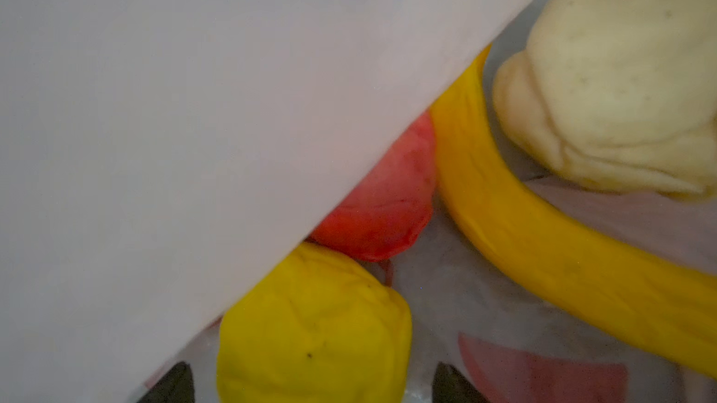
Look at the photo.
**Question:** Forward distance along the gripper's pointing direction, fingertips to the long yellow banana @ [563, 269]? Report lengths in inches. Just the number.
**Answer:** 0.9

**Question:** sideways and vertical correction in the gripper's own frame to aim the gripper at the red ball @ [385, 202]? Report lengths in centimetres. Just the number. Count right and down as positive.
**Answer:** [+2.4, -4.2]

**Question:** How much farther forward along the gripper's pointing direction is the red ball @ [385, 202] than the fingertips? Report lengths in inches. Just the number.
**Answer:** 1.1

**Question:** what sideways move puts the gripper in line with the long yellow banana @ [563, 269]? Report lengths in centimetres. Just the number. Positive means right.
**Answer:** +8.8

